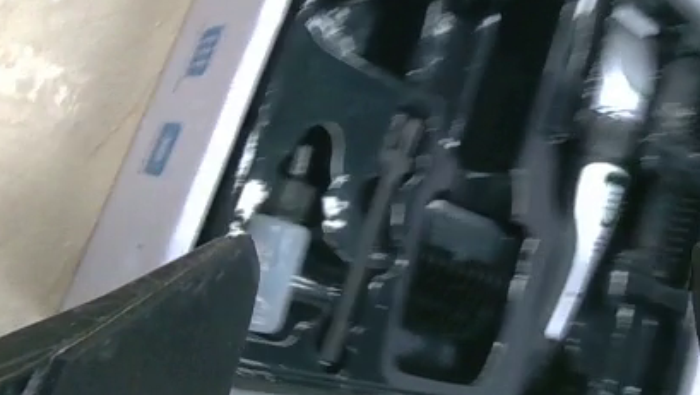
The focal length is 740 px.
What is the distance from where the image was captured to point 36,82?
233 millimetres

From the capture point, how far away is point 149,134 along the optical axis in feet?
0.784

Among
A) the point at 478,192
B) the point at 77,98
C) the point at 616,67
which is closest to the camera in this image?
the point at 77,98

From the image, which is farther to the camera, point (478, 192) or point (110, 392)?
point (478, 192)

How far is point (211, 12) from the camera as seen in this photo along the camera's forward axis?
0.761ft

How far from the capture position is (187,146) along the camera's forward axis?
208mm

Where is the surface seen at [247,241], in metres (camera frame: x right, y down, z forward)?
(-0.019, 0.008, 0.153)

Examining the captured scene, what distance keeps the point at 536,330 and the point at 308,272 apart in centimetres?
10.8

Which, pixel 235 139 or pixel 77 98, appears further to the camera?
pixel 77 98

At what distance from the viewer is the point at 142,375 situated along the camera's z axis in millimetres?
112

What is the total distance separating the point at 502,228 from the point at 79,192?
0.142m

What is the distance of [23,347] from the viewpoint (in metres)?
0.100

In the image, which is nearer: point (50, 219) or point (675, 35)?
point (50, 219)

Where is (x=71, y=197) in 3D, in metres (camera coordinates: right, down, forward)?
(-0.081, -0.001, 0.242)

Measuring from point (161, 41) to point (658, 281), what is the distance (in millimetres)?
237

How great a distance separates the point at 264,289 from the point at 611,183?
0.162 metres

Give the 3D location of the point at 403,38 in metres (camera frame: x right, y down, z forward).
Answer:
(0.019, -0.056, 0.256)

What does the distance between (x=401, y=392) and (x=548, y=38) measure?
0.145 m

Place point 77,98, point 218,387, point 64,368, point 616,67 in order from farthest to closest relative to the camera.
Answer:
point 616,67
point 77,98
point 218,387
point 64,368

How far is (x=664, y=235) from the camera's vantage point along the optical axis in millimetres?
327

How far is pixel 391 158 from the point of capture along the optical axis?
239 millimetres

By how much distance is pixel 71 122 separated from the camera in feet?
0.784

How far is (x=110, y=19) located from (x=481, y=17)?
126 mm
